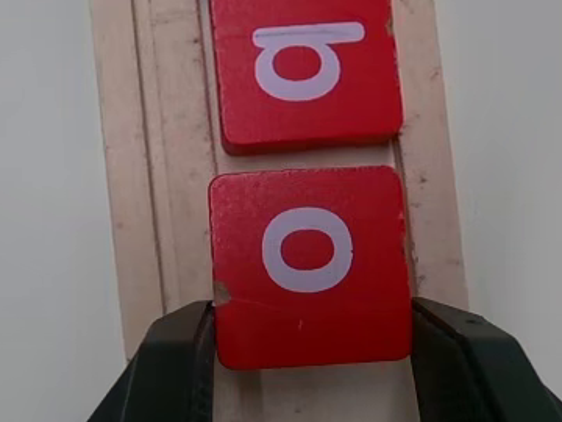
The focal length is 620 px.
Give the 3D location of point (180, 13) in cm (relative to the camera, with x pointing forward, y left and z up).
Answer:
(11.4, 1.8, 3.6)

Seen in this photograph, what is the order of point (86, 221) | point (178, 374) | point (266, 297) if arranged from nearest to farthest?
1. point (178, 374)
2. point (266, 297)
3. point (86, 221)

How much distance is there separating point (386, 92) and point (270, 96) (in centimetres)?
2.0

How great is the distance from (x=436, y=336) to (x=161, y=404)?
3.9 centimetres

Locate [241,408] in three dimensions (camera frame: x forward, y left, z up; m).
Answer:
(0.101, 0.007, -0.033)

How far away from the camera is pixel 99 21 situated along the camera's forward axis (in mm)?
114

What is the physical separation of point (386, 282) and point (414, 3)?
5.8 centimetres

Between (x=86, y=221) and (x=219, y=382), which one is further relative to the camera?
(x=86, y=221)

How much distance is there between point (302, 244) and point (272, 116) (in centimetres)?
2.1

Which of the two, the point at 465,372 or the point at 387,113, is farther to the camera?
the point at 387,113

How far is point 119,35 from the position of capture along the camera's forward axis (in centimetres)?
11.4

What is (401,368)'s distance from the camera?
0.342 ft

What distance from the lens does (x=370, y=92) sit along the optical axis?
0.341 feet

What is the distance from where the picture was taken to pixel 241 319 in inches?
3.59

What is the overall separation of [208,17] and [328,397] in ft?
0.235

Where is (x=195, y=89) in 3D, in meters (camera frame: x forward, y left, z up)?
(0.109, 0.015, 0.021)

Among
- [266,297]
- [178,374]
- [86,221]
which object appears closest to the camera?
[178,374]

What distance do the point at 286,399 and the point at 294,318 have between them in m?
0.019

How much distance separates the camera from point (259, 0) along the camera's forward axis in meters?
0.101

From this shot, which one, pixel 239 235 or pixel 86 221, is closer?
pixel 239 235

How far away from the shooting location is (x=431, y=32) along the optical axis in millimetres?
122

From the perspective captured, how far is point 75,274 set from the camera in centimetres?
12.7

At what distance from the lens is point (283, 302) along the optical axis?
9.2 cm
